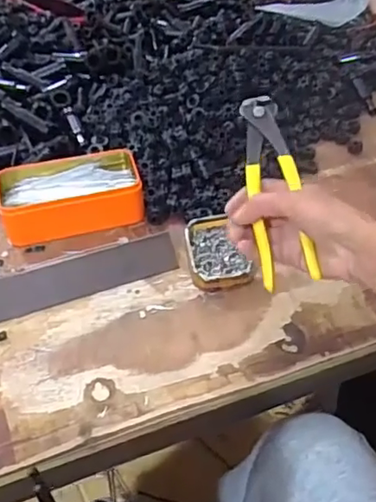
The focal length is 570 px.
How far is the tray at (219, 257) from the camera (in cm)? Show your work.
Edge pixels: (209, 215), (225, 289)
Physical span across the view ≈ 7.5 cm
Span in pixels = √((225 − 209)² + (289 − 215)²) = 76 px
Depth = focal length × physical span ÷ span in pixels = 570 × 7.5 ÷ 76 = 56.2 cm
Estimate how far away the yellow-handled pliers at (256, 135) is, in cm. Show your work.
Edge pixels: (269, 96), (310, 277)
Physical span across the view ≈ 15.4 cm
Span in pixels = √((310 − 269)² + (277 − 96)²) = 186 px
Depth = focal length × physical span ÷ span in pixels = 570 × 15.4 ÷ 186 = 47.2 cm
